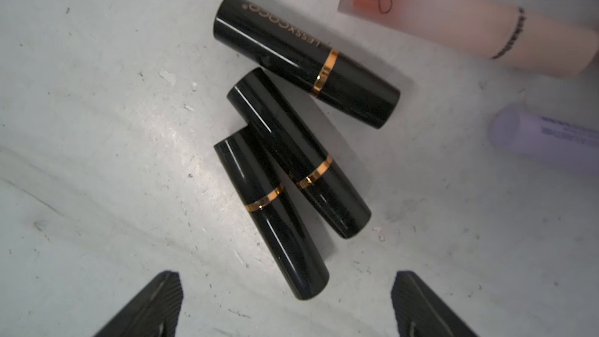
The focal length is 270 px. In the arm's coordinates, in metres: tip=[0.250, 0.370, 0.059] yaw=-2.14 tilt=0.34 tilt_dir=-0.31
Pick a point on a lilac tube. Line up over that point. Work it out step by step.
Lilac tube: at (567, 146)
Going straight down, the gripper lands at: (292, 244)
Gap right in the image ~ 0.105 m
Gap up in the image ~ 0.046 m
Image right, in the arm's axes = (cos(yaw), sin(yaw)) = (cos(-2.14), sin(-2.14)) = (-0.539, -0.842)
Image up, in the arm's axes = (-sin(yaw), cos(yaw)) = (0.842, -0.539)
Move = gap right * image right + gap up * image up = 0.105 * (-0.539, -0.842) + 0.046 * (0.842, -0.539) = (-0.018, -0.113) m
New position = tip + move = (0.250, 0.370) + (-0.018, -0.113) = (0.232, 0.257) m
Length of the move = sqrt((-0.018)**2 + (-0.113)**2) = 0.114 m
Already lined up (within 0.02 m)? 0.114 >= 0.02, so no
